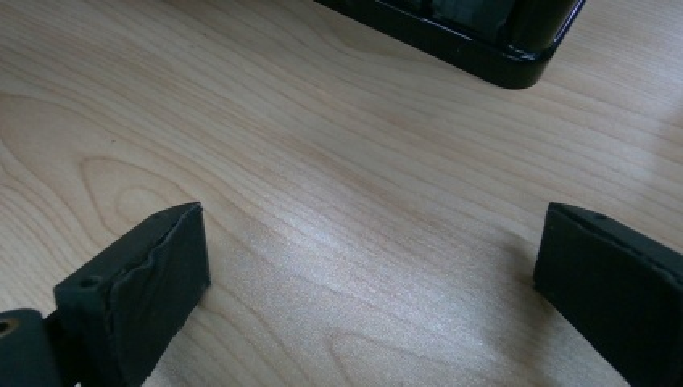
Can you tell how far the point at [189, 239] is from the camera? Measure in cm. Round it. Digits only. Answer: 7
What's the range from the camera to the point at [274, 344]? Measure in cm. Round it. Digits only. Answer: 9
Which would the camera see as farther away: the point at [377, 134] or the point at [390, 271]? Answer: point at [377, 134]
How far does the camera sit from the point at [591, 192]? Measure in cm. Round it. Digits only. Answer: 11
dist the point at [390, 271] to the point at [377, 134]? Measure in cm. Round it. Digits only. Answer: 5
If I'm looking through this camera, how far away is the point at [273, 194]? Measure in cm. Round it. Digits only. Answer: 11
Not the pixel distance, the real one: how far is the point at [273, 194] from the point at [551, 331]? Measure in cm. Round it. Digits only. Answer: 8
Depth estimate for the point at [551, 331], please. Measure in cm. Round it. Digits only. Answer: 9
